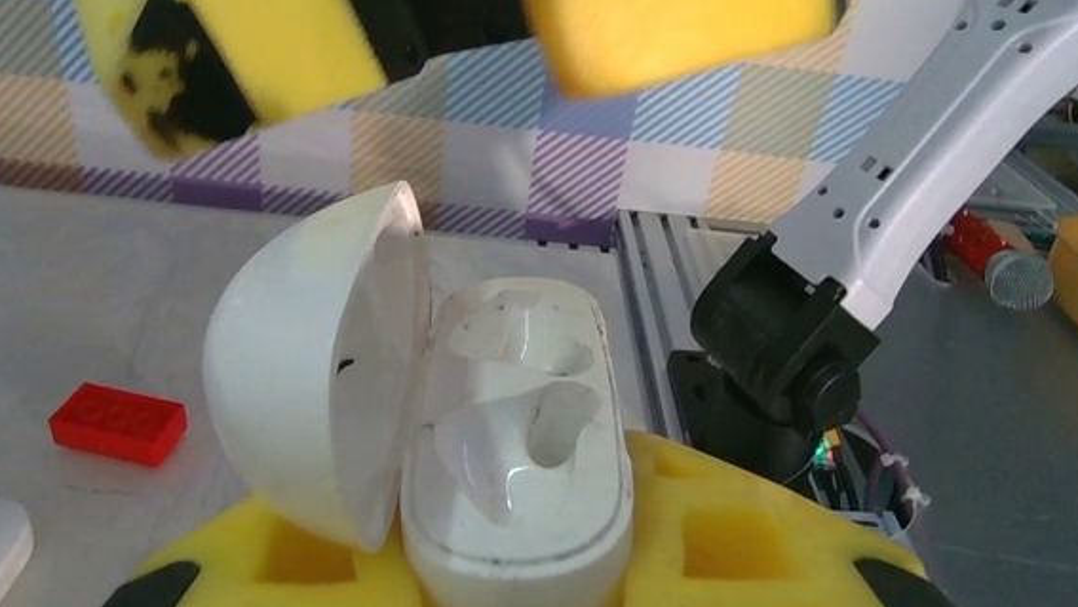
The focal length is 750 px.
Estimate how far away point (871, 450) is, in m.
0.492
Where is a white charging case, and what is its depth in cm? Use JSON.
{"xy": [358, 410], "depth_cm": 6.3}
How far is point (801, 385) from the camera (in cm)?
37.5
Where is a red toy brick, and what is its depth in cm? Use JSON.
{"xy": [124, 425], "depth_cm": 41.5}
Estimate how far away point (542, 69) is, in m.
0.678
